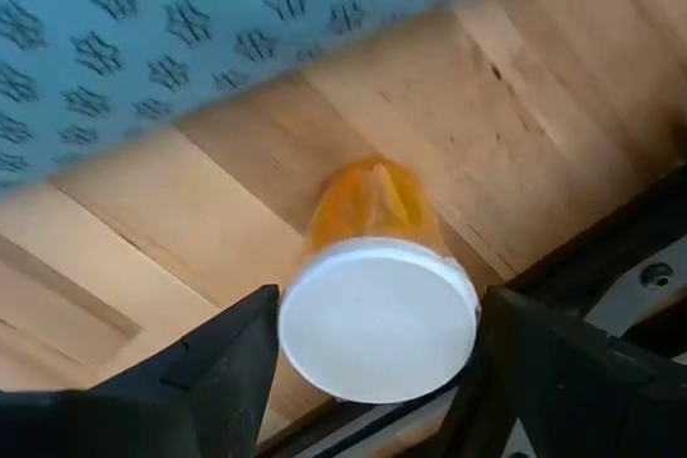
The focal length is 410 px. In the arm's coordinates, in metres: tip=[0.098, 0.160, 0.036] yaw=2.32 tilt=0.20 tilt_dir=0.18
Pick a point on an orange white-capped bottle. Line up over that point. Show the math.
Orange white-capped bottle: pixel (377, 305)
Spot straight below the gripper: (389, 302)
Offset right in the image: about -0.003 m
Offset up in the image: about 0.010 m
Image right, in the arm's axes = (cos(yaw), sin(yaw)) = (cos(2.32), sin(2.32)) = (-0.681, 0.732)
Image up, in the arm's axes = (-sin(yaw), cos(yaw)) = (-0.732, -0.681)
Move = offset right * image right + offset up * image up = -0.003 * (-0.681, 0.732) + 0.010 * (-0.732, -0.681) = (-0.005, -0.009) m
Goal = tip + move = (0.098, 0.160) + (-0.005, -0.009) = (0.093, 0.151) m
Distance to move = sqrt((-0.005)^2 + (-0.009)^2) = 0.010 m
Lined up to begin with (within 0.02 m)? 0.010 < 0.02, so yes
